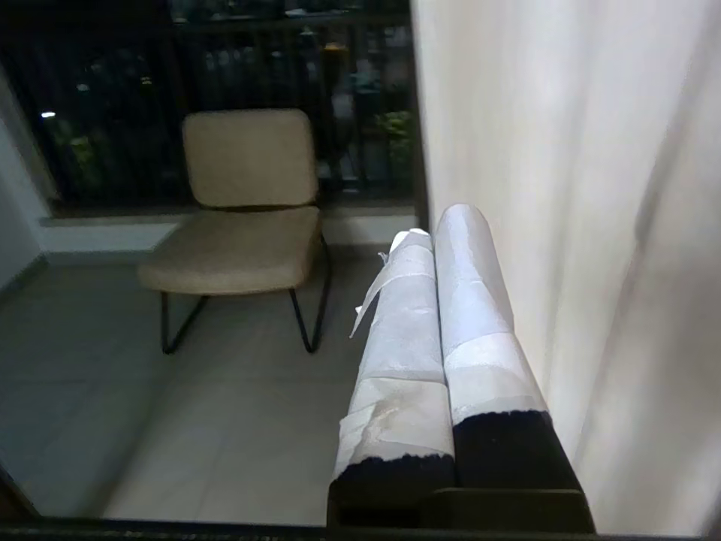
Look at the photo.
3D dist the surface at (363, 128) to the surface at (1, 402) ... 1.9 metres.
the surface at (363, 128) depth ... 2.3 metres.
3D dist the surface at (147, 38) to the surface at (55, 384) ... 1.5 metres.
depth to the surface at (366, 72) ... 2.1 metres.
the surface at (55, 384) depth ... 2.0 metres.
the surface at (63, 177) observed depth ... 2.6 metres.
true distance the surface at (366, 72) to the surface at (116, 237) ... 1.6 metres.
